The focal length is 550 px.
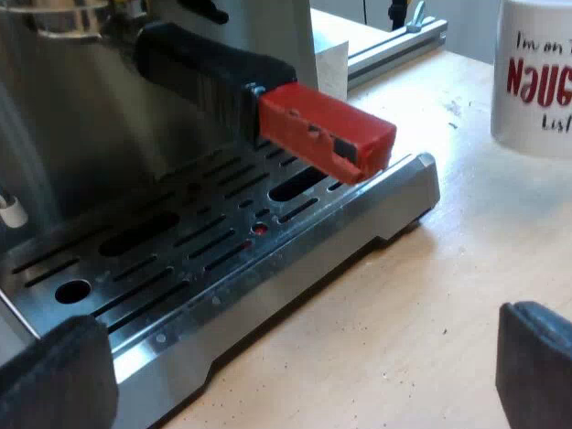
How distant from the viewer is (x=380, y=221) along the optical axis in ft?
1.291

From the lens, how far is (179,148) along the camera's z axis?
401 mm

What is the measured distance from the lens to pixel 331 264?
371mm

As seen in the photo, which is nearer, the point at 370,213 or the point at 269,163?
the point at 370,213

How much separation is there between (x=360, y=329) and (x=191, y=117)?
188mm

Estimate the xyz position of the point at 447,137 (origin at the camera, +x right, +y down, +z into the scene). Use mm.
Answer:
(159, -76, 550)

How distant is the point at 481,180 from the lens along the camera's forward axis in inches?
19.33

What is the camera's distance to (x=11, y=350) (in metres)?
0.285

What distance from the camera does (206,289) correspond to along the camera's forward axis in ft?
1.025

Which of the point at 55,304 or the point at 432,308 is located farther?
the point at 432,308

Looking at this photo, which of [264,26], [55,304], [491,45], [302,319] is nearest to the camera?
[55,304]

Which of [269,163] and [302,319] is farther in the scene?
[269,163]

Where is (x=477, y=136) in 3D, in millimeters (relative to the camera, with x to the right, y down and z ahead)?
(189, -77, 551)

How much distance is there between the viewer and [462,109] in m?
0.597

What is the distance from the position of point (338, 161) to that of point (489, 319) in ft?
0.780

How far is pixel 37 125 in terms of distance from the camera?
1.041 ft

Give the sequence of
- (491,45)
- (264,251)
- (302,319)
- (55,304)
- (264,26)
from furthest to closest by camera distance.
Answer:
(491,45)
(264,26)
(302,319)
(264,251)
(55,304)

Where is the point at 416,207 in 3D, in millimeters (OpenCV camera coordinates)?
(100, -6, 422)

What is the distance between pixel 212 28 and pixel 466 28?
0.978m

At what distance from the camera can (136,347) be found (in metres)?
0.283

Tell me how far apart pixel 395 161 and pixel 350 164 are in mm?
248

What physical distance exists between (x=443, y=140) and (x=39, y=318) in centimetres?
40.0

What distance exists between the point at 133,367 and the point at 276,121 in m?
0.155
